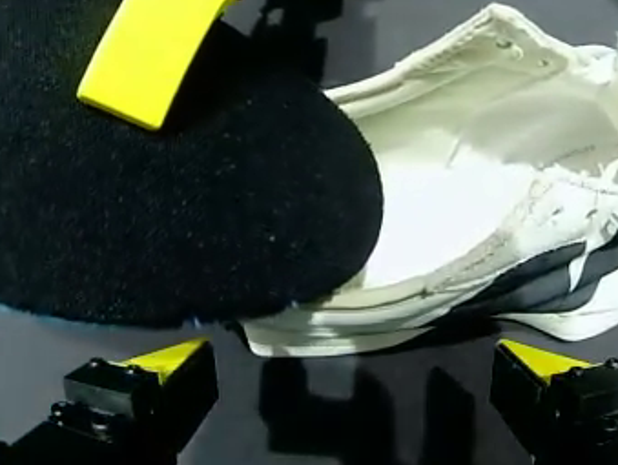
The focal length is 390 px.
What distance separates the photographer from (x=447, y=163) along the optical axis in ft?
0.51

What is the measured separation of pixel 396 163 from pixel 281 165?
0.242 feet

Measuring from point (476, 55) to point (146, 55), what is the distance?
0.09 metres

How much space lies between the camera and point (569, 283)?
0.11m

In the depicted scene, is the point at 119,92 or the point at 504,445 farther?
the point at 504,445

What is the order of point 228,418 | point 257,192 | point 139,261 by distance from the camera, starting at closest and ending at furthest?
1. point 139,261
2. point 257,192
3. point 228,418

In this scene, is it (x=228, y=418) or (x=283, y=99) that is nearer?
(x=283, y=99)

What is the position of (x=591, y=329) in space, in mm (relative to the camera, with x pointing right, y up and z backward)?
(131, -49, -143)

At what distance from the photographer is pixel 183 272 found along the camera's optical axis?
75 millimetres

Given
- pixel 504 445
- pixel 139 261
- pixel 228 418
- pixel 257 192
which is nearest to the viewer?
pixel 139 261

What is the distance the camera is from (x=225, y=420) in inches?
6.95

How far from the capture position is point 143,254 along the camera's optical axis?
0.07 m

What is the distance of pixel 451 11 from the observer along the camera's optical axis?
240 millimetres

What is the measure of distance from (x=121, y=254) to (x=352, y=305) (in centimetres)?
6.2

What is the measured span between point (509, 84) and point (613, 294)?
0.325 ft

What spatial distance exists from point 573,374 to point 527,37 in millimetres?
92

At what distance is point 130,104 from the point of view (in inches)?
2.85

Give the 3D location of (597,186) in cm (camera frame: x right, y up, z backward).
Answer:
(7.3, 1.1, -7.8)

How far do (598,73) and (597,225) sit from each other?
55 mm

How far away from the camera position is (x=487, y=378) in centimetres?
15.9

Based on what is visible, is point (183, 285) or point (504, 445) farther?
point (504, 445)

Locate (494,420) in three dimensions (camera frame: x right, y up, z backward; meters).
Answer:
(0.084, -0.091, -0.152)

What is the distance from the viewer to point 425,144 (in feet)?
0.49
